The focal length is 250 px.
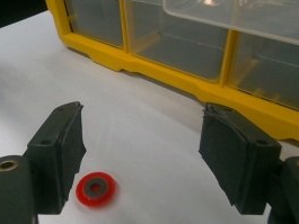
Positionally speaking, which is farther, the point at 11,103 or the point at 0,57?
the point at 0,57

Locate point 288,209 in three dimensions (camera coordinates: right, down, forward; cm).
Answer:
(3.9, 2.8, 7.3)

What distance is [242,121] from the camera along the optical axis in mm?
92

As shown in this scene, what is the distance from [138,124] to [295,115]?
5.02 inches

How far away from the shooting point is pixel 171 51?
250 mm

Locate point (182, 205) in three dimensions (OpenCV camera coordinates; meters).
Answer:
(0.022, 0.065, 0.173)

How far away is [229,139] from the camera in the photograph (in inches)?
3.51

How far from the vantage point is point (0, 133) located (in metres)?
0.23

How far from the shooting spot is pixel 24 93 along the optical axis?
0.28m

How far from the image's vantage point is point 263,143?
0.262 ft

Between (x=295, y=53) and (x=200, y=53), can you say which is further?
(x=200, y=53)

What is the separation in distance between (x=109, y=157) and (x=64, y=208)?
2.18 inches

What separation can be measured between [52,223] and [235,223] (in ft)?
0.40

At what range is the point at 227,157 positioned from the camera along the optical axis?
91 mm

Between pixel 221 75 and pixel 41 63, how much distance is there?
9.77 inches

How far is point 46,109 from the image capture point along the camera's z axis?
0.844ft

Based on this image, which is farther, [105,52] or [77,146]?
[105,52]
